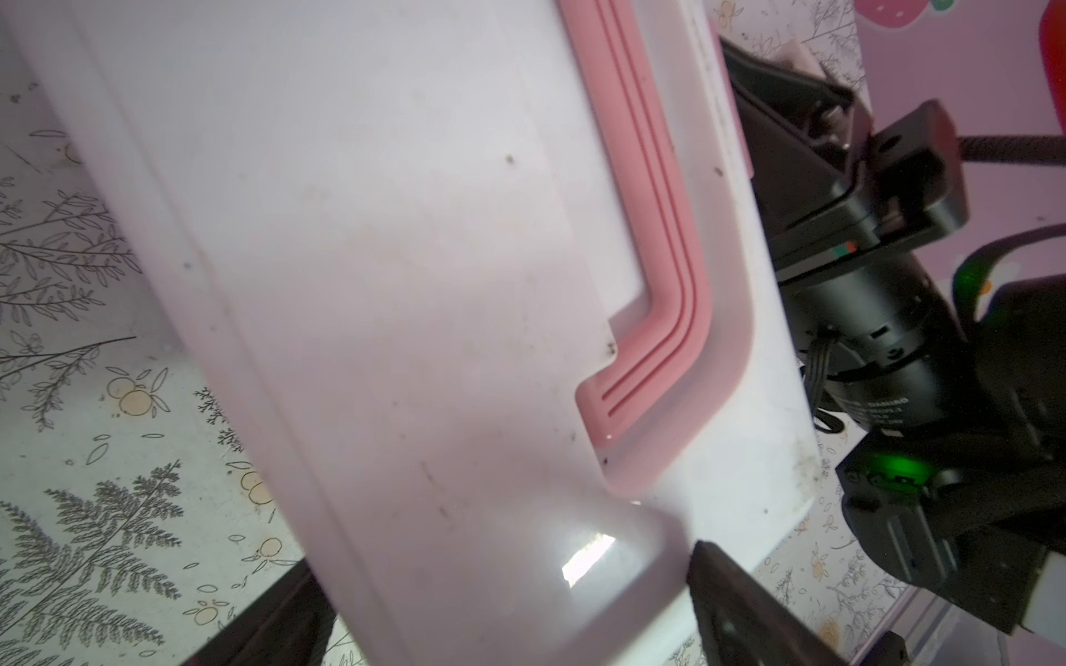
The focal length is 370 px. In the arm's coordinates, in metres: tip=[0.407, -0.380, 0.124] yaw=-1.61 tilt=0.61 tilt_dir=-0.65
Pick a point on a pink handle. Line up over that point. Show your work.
Pink handle: at (660, 348)
Where the gripper would land: (515, 561)
Gap right in the image ≈ 0.032 m
Gap up in the image ≈ 0.050 m
Image right, in the arm's axes = (cos(yaw), sin(yaw)) = (cos(-1.61), sin(-1.61)) = (-0.039, -0.999)
Image up, in the arm's axes = (-sin(yaw), cos(yaw)) = (0.999, -0.039)
Move = gap right · image right + gap up · image up = 0.032 · (-0.039, -0.999) + 0.050 · (0.999, -0.039) = (0.049, -0.034) m
Goal = tip + move = (0.407, -0.380) + (0.049, -0.034) = (0.456, -0.414) m
Length of the move = √(0.049² + (-0.034)²) = 0.060 m
Already lined up (within 0.02 m)? 0.060 ≥ 0.02, so no
